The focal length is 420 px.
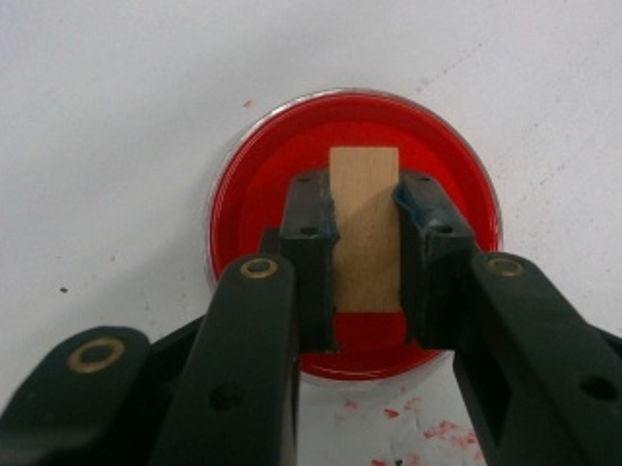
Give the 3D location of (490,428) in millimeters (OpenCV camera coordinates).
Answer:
(30, 33, 68)

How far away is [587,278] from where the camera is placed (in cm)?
12.2

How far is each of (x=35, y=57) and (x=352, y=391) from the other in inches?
5.39

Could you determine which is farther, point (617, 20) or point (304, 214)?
point (617, 20)

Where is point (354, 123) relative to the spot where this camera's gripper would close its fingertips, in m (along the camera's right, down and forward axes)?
(0.000, -0.026, 0.008)

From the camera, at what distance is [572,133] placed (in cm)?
12.6

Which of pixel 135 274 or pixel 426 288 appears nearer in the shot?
pixel 426 288

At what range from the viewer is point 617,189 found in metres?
0.12

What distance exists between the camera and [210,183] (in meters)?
0.13

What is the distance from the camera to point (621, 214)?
12.3cm

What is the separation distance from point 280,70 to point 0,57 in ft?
0.27

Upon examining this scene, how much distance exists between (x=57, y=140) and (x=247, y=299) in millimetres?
96

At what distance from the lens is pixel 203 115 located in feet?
0.42

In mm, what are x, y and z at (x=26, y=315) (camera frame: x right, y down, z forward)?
(-80, 23, 124)

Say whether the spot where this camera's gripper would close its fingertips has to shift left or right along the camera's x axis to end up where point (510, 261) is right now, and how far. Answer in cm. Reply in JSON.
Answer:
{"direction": "right", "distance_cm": 2.6}

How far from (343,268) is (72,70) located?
102mm

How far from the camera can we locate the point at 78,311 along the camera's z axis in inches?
4.87

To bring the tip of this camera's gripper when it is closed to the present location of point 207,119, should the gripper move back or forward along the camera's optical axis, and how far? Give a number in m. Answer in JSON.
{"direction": "forward", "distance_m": 0.021}

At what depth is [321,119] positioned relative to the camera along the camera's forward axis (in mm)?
114

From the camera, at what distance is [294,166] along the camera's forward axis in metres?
0.12

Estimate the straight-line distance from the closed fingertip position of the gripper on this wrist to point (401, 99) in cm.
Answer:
3.5

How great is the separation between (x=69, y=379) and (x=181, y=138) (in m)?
0.09

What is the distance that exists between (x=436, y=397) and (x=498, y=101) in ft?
0.30

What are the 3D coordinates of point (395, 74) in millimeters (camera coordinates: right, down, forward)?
(26, -49, 129)

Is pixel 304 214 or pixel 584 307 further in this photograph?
pixel 584 307
